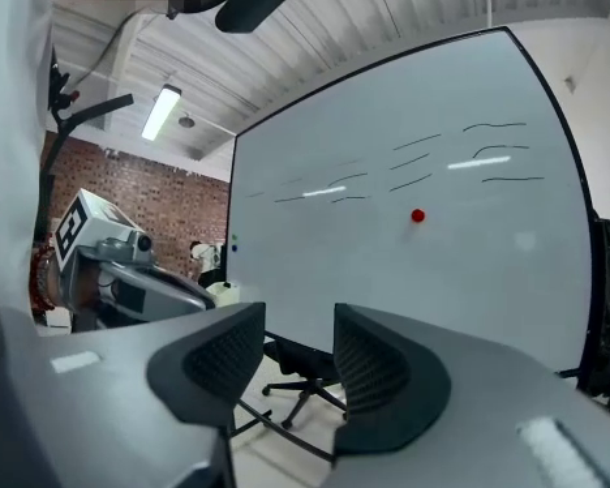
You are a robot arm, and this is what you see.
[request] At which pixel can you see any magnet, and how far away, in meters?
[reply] (417, 215), 0.4 m
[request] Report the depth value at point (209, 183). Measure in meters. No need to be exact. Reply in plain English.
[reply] Somewhere near 3.5 m.
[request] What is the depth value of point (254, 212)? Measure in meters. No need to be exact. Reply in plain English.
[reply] It's roughly 0.8 m from the lens.
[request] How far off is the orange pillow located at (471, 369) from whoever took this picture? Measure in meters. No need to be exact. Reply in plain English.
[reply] No orange pillow in view, so I can't say.
